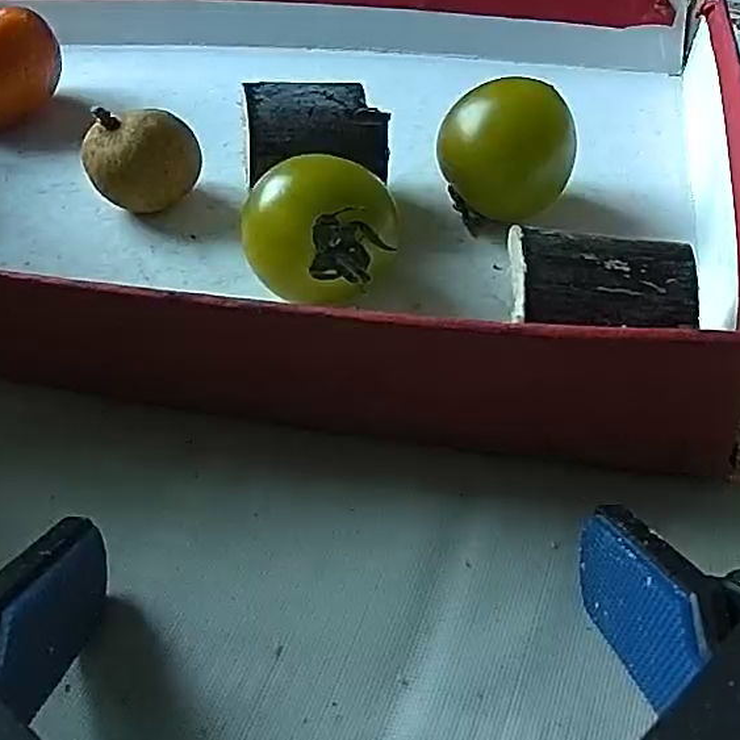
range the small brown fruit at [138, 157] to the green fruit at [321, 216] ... 64 mm
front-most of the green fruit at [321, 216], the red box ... the red box
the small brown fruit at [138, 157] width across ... 31 mm
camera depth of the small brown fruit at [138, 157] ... 243 mm
